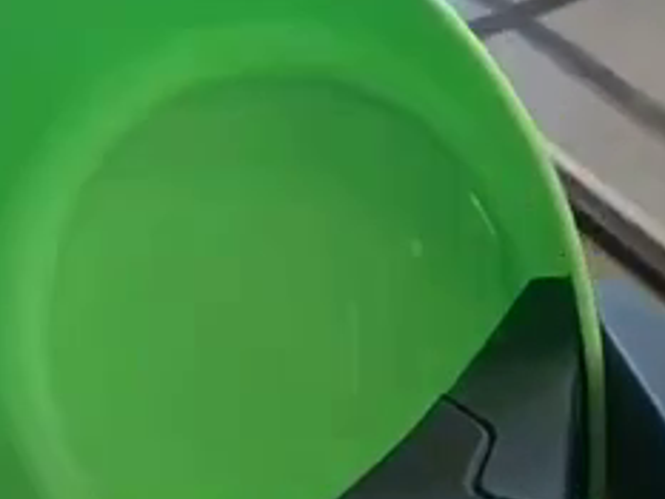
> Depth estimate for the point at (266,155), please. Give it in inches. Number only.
6.0
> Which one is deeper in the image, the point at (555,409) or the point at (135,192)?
point at (135,192)
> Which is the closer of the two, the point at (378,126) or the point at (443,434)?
point at (443,434)
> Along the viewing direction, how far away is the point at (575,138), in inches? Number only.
75.5
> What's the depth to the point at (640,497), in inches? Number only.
3.2
